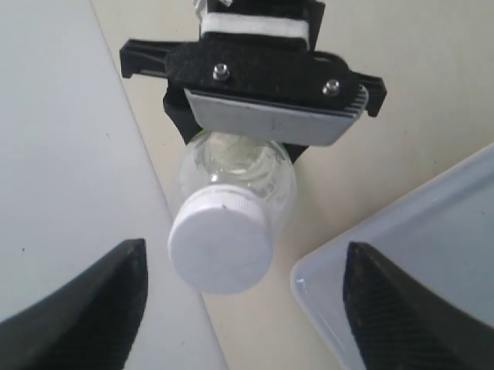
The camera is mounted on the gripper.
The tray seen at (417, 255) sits 22.7 cm from the gripper's fingertips.
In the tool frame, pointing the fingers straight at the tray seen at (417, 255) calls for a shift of 13.3 cm to the right and 9.8 cm down.
